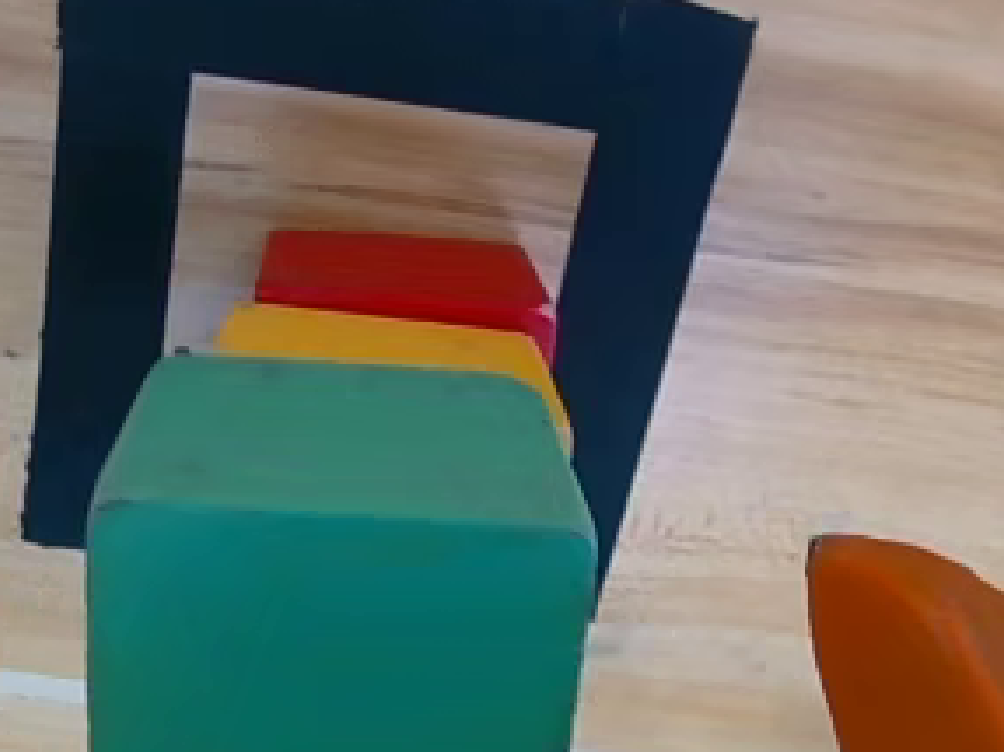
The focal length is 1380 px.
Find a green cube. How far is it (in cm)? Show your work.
Location: (337, 554)
Opposite edges: (90, 628), (579, 656)
Apparent size = √((579 − 90)² + (656 − 628)²) = 490 px
True size ≈ 4.0 cm
Depth = focal length × true size ÷ apparent size = 1380 × 4.0 ÷ 490 = 11.3 cm
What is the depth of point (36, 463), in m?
0.236
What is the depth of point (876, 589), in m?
0.125
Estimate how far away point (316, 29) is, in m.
0.206
